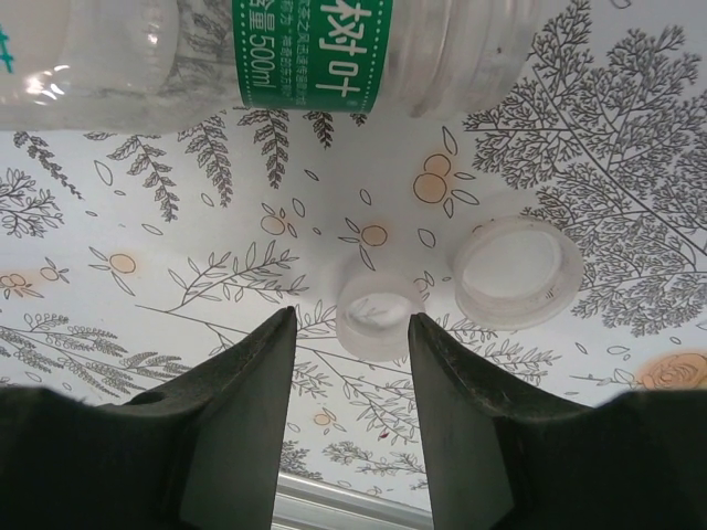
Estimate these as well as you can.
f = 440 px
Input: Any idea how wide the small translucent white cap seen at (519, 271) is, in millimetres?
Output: My estimate is 44 mm.
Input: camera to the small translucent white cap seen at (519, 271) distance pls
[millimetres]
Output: About 151 mm from the camera.
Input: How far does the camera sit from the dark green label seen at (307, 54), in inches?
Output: The camera is 3.1 in from the dark green label seen at (307, 54).
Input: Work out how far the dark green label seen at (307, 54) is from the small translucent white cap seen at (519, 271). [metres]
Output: Roughly 0.106 m in a straight line.
